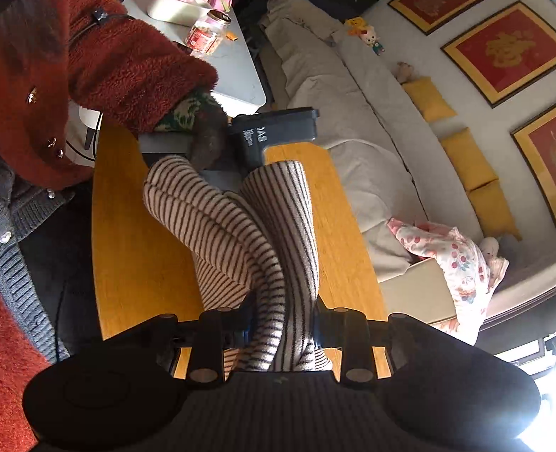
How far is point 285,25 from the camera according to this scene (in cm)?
160.9

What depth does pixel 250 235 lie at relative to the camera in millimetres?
116

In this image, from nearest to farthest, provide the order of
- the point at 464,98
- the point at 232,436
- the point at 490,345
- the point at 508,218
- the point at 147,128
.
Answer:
the point at 232,436, the point at 147,128, the point at 490,345, the point at 508,218, the point at 464,98

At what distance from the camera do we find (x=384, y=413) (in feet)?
0.139

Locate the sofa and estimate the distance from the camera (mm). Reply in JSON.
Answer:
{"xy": [367, 113], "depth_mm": 1432}

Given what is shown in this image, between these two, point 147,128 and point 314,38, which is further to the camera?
point 314,38

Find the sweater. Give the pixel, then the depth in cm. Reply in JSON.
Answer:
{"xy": [239, 237], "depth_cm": 11.7}

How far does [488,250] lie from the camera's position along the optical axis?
103.2 centimetres

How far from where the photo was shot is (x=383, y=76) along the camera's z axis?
1.692 meters

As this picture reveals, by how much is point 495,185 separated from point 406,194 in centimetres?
69.6

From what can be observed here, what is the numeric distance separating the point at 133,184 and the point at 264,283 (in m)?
0.253

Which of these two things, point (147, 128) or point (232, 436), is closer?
point (232, 436)

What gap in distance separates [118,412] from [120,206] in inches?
10.77

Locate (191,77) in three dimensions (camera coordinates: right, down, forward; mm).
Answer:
(-91, -157, 238)

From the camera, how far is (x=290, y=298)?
0.109m

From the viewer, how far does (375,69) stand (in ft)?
5.698

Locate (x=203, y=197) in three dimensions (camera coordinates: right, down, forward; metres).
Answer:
(-0.035, -0.014, 0.121)

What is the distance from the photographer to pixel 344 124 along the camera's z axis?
1.175 meters

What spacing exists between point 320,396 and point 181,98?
28.2 cm
